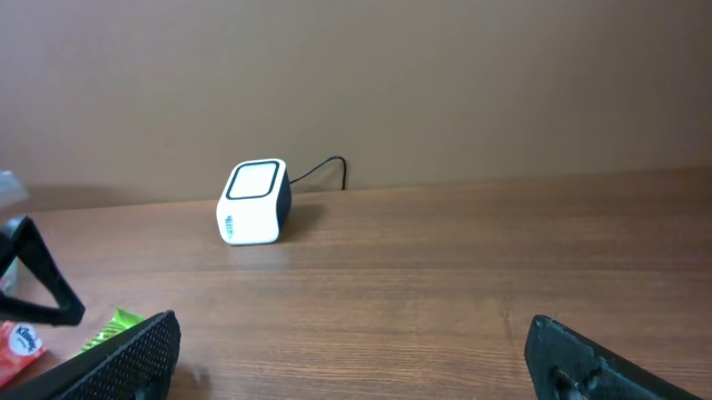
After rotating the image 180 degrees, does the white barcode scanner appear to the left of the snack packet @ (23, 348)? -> yes
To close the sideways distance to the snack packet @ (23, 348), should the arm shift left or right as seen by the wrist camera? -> left
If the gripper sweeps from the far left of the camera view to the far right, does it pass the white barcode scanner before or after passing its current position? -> before
